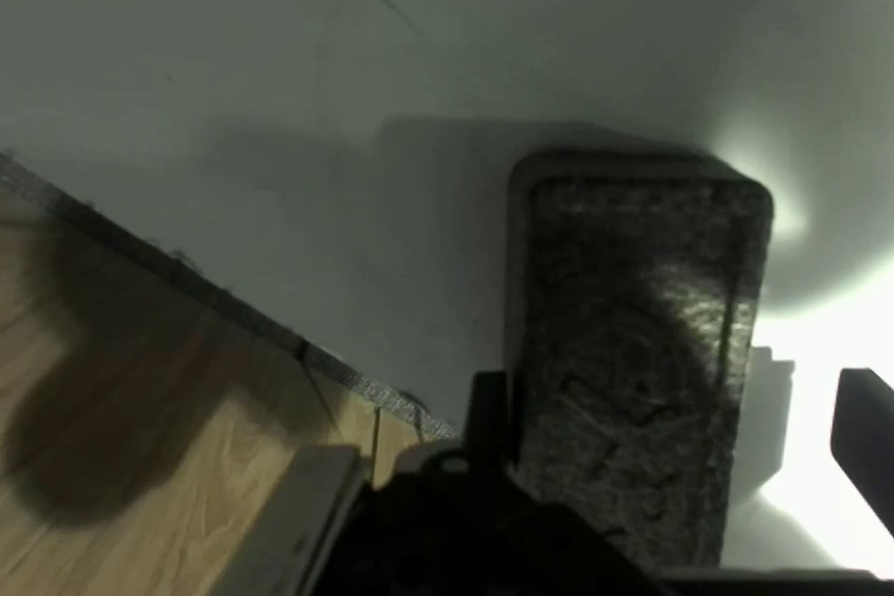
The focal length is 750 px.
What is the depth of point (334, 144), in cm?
15.5
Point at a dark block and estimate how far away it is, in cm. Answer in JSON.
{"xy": [636, 308], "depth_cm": 15.1}
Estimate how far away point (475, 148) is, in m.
0.16
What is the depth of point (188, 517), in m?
0.68
